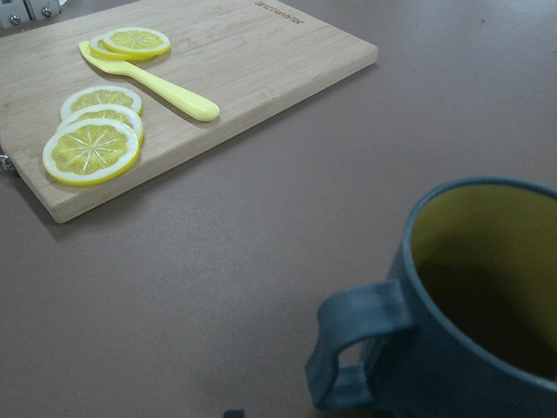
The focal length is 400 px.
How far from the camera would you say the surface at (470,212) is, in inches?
approximately 6.5 inches
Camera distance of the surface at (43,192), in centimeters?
approximately 24.6 centimeters
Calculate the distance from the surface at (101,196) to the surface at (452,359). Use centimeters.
approximately 22.1 centimeters
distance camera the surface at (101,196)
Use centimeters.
approximately 25.8 centimeters
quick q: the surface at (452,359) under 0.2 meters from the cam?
yes
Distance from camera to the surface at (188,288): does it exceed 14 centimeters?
yes
